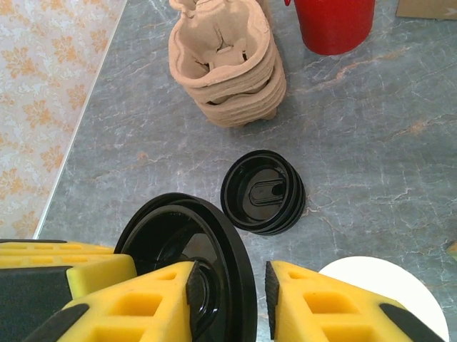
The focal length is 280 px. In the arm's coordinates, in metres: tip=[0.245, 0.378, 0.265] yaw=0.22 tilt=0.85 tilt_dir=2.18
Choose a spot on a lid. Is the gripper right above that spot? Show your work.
Lid: at (262, 192)
Spot straight below the gripper: (233, 273)
Offset right in the picture: about -0.049 m (measured in the arm's xy plane; from this camera angle, the point appears right of the landing spot)
Offset up in the picture: about 0.075 m
Picture right, in the arm's axes = (cos(yaw), sin(yaw)) = (cos(0.22), sin(0.22)) = (0.976, 0.218)
Picture up, in the arm's axes = (-sin(yaw), cos(yaw)) = (-0.218, 0.976)
Move = offset right * picture right + offset up * picture up = -0.049 * (0.976, 0.218) + 0.075 * (-0.218, 0.976) = (-0.064, 0.063) m
New position = tip + move = (0.245, 0.378) + (-0.064, 0.063) = (0.181, 0.441) m
Length of the move = sqrt((-0.064)^2 + 0.063^2) = 0.090 m
Lined up (within 0.02 m)? 0.090 >= 0.02, so no
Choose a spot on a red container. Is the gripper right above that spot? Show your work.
Red container: at (333, 25)
Spot straight below the gripper: (233, 273)
Offset right in the picture: about 0.048 m
Offset up in the picture: about 0.266 m
Picture right, in the arm's axes = (cos(yaw), sin(yaw)) = (cos(0.22), sin(0.22)) = (0.976, 0.218)
Picture up, in the arm's axes = (-sin(yaw), cos(yaw)) = (-0.218, 0.976)
Move = offset right * picture right + offset up * picture up = 0.048 * (0.976, 0.218) + 0.266 * (-0.218, 0.976) = (-0.011, 0.270) m
New position = tip + move = (0.245, 0.378) + (-0.011, 0.270) = (0.234, 0.648) m
Length of the move = sqrt((-0.011)^2 + 0.270^2) = 0.270 m
Lined up (within 0.02 m)? 0.270 >= 0.02, so no
